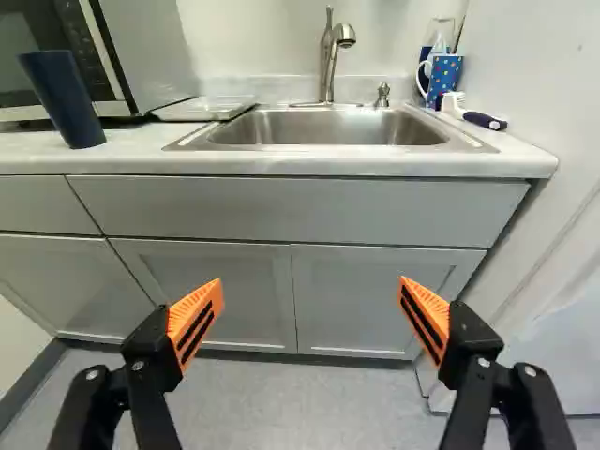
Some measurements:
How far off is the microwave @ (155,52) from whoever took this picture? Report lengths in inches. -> Maybe 22.5 inches.
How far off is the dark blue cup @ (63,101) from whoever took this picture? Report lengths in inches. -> Maybe 14.9 inches.
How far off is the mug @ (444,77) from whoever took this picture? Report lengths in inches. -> Maybe 25.3 inches.
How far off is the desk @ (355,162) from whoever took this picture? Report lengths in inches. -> Maybe 14.8 inches.
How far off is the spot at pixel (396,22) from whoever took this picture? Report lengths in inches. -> Maybe 26.4 inches.
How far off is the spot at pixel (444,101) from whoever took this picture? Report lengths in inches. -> Maybe 25.9 inches.
